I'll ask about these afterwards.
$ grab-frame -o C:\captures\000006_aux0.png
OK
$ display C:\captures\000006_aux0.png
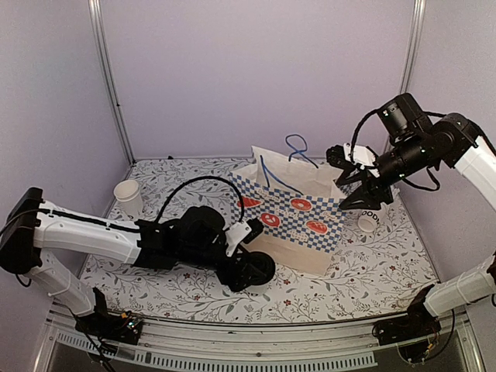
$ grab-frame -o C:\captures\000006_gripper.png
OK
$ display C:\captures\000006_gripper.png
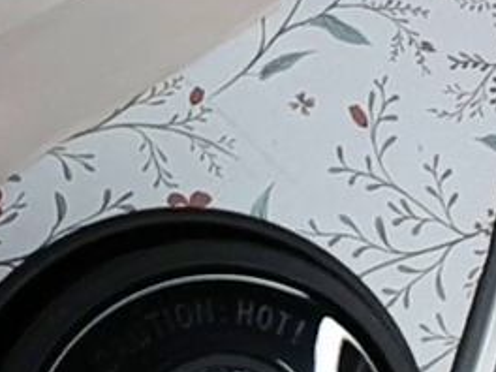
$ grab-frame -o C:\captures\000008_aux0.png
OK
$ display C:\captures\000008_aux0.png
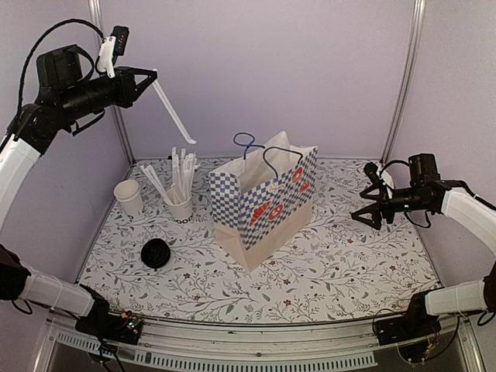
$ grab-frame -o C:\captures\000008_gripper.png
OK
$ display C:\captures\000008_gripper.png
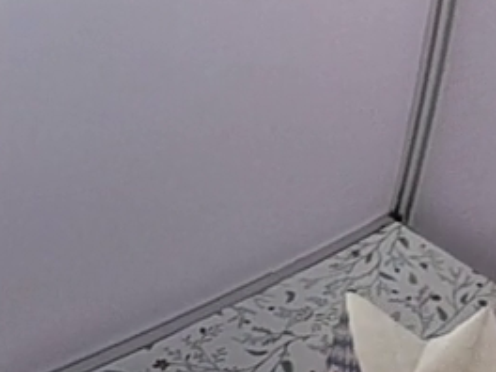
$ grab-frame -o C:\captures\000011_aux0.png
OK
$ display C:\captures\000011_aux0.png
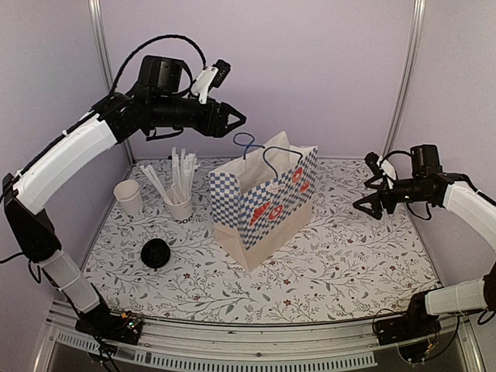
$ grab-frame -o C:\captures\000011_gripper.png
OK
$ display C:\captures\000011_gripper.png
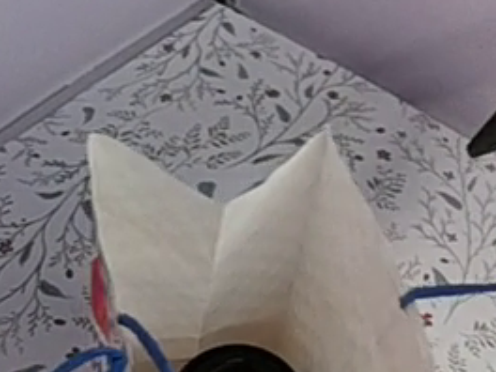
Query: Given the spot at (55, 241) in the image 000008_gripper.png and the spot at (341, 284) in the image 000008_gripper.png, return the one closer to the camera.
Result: the spot at (55, 241) in the image 000008_gripper.png
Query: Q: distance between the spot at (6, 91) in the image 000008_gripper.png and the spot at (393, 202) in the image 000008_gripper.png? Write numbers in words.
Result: seventy-four centimetres
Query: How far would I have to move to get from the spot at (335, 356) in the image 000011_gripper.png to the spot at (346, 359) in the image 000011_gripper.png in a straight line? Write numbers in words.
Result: two centimetres
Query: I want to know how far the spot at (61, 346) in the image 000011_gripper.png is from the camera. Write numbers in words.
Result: fifty-one centimetres
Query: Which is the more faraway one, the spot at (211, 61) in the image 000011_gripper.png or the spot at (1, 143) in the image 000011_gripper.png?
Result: the spot at (211, 61) in the image 000011_gripper.png
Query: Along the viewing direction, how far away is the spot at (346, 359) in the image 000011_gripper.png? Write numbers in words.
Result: thirty-three centimetres
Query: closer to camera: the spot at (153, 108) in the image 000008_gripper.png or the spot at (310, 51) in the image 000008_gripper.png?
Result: the spot at (153, 108) in the image 000008_gripper.png
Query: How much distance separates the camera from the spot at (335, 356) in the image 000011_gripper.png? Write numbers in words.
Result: thirty-five centimetres
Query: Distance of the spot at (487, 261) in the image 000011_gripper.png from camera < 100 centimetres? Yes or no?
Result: yes
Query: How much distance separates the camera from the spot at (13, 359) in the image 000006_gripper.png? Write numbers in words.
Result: nine centimetres
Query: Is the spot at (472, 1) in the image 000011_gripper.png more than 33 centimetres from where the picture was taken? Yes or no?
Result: yes
